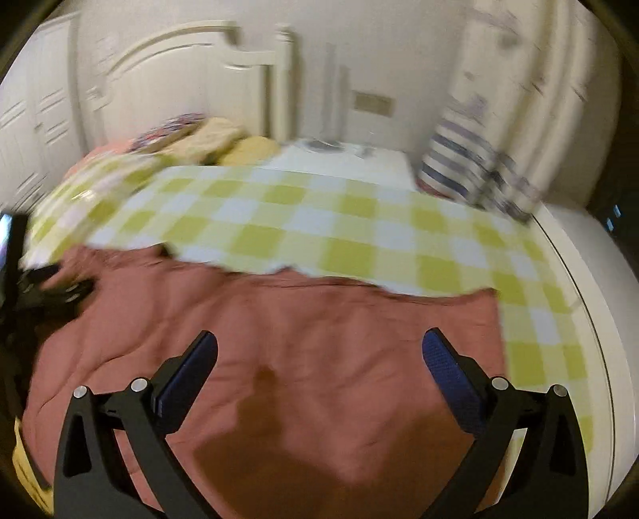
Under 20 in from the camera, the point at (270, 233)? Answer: Yes.
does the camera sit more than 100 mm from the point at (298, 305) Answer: Yes.
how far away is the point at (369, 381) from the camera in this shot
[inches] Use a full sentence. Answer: Along the camera's viewing axis, the point at (369, 381) is 6.2 in out.
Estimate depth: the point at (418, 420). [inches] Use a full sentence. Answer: Seen from the camera, the point at (418, 420) lies at a depth of 5.3 in.
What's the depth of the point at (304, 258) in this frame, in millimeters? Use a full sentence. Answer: The point at (304, 258) has a depth from the camera of 278 mm.
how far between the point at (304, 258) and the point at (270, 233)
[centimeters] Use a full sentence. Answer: Between the point at (304, 258) and the point at (270, 233), the distance is 6.0 cm.
